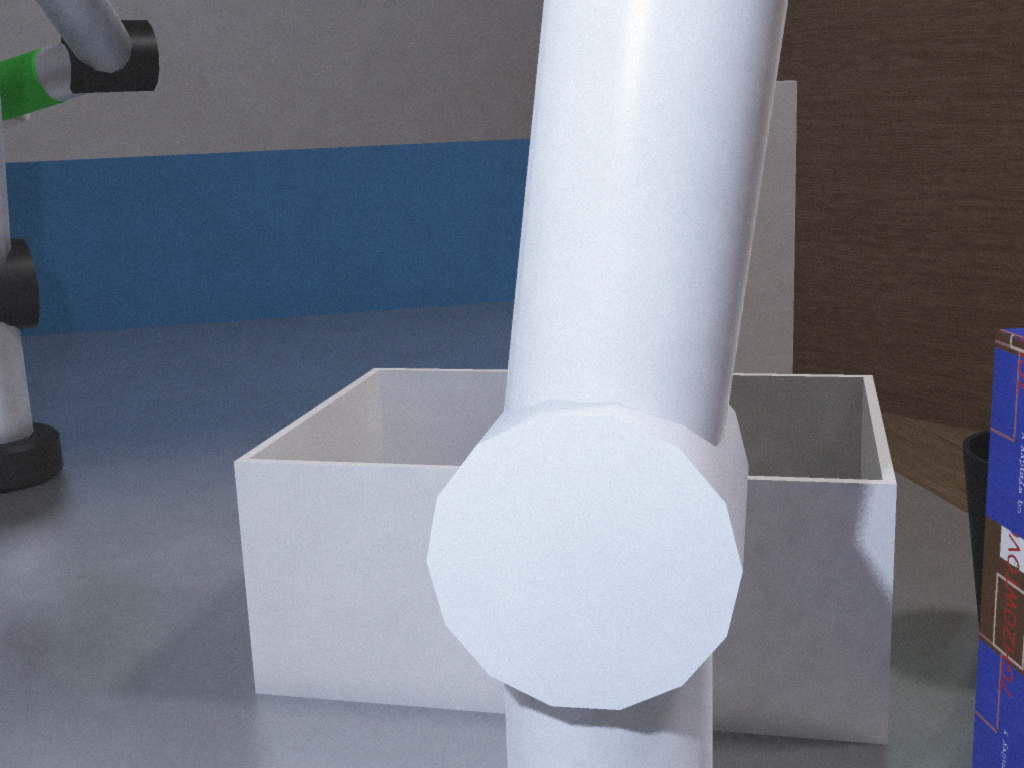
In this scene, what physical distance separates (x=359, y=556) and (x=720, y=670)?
0.174m

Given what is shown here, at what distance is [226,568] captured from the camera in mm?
772

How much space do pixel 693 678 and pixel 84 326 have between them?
4.530 ft

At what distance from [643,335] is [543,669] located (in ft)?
0.331

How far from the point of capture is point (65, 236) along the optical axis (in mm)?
1575

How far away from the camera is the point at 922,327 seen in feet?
13.262

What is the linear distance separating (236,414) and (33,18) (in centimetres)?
270.8

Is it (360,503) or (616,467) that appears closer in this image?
(616,467)

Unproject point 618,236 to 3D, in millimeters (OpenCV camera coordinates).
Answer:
(29, -40, 335)

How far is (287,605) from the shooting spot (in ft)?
1.942

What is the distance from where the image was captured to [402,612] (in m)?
0.579

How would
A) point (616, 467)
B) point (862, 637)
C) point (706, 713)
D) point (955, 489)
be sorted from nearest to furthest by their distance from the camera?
point (616, 467) → point (706, 713) → point (862, 637) → point (955, 489)

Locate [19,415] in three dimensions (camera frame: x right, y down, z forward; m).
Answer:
(-0.384, 0.025, 0.957)

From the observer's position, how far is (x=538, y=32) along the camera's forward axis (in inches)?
178.24

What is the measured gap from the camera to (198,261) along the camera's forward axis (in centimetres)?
161.6

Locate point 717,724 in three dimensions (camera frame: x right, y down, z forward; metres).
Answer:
(0.093, 0.154, 0.555)

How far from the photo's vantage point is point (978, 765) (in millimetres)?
492

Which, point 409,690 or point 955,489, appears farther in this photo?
point 955,489

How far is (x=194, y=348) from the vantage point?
1469 millimetres

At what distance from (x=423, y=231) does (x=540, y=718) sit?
1.330m

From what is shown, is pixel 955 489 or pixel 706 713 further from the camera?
pixel 955 489

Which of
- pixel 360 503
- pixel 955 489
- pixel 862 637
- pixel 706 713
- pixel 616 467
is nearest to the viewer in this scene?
pixel 616 467

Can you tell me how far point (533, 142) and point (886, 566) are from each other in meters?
0.268
